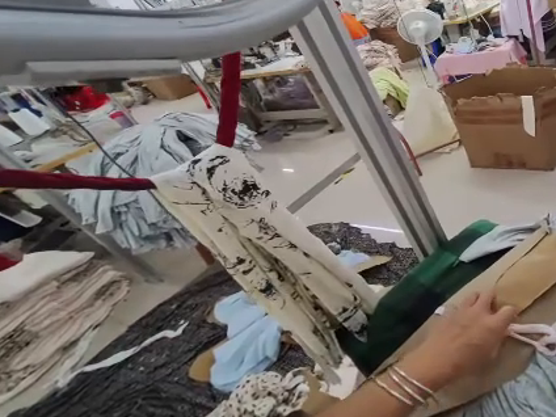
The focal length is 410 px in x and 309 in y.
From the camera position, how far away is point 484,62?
258.9 centimetres

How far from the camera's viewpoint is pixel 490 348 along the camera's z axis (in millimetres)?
467

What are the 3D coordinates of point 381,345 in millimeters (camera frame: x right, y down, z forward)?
(161, 273, 710)

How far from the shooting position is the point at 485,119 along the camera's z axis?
5.793 ft

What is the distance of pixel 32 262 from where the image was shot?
115.07 inches

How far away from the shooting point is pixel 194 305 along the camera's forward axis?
2.460m

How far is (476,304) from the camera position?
0.502 metres

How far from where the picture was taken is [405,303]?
0.746 meters

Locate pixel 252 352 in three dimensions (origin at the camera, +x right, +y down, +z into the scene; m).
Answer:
(-0.050, 0.680, 1.916)

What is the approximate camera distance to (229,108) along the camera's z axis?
504 mm

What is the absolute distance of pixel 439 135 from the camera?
7.939 ft
